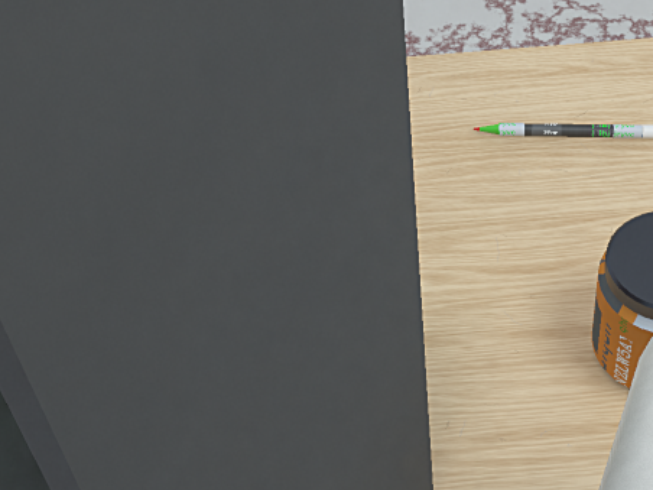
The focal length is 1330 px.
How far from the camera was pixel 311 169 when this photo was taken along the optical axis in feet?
1.57

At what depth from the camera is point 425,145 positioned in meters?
1.04

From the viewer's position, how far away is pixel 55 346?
1.134 feet

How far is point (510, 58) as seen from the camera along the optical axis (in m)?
1.09

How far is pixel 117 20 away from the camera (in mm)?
330

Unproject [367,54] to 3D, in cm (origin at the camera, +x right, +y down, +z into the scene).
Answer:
(1.5, -7.1, 49.9)

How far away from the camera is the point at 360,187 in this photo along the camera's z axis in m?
0.53

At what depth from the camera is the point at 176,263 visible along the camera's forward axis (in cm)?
39.8

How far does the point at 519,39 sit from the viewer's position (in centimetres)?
207.8

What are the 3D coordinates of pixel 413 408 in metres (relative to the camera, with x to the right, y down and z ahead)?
(0.047, 0.087, 0.712)
